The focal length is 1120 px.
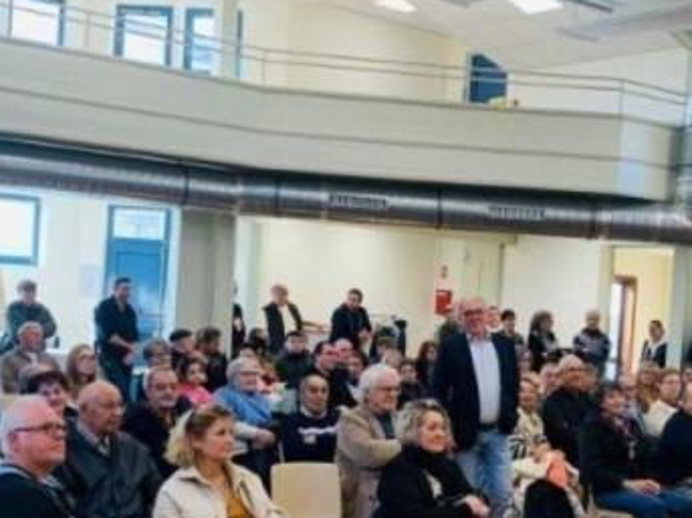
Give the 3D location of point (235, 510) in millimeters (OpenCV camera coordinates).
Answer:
(-369, 845, 3795)

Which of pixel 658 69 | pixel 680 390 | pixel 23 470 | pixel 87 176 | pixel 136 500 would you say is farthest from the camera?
pixel 658 69

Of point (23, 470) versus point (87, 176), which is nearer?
point (23, 470)

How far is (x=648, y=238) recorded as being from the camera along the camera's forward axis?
11.2 metres

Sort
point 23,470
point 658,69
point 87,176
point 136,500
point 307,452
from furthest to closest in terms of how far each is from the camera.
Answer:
point 658,69, point 87,176, point 307,452, point 136,500, point 23,470

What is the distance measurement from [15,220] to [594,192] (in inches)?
270

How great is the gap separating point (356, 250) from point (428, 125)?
3.26m

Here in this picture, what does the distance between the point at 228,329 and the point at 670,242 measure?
461 cm

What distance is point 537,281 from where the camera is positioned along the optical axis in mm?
14248

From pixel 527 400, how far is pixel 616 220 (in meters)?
5.24

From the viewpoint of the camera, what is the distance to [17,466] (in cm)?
320

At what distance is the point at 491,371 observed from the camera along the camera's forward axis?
538 centimetres

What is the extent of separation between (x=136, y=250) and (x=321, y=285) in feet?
7.45

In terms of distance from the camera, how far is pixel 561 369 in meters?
6.29

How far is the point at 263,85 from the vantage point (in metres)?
10.8

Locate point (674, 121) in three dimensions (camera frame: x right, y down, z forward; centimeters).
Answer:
(350, -147, 1172)

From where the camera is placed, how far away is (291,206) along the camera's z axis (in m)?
11.0

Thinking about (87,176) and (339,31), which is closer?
(87,176)

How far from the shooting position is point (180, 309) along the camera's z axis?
11.3 meters

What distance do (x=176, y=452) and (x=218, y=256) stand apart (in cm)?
767

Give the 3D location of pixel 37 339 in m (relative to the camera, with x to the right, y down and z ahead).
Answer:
(-1.91, 0.51, 7.26)

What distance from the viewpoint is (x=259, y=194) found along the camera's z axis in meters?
11.0

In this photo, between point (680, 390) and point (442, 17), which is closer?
point (680, 390)
